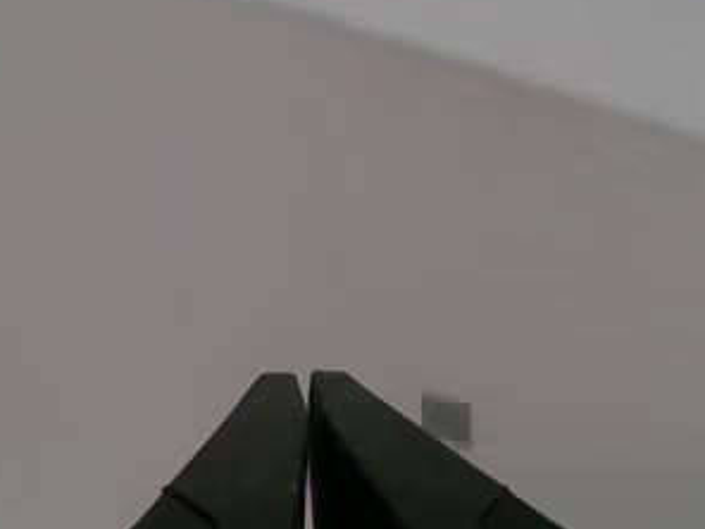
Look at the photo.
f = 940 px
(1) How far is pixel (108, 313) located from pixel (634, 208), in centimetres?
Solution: 32.5
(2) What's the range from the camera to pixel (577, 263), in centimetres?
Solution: 52.3
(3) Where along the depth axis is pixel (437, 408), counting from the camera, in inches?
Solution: 16.8
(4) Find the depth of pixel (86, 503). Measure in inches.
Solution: 13.4
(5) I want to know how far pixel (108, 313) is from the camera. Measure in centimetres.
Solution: 39.4
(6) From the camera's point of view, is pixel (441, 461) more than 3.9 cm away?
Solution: Yes.
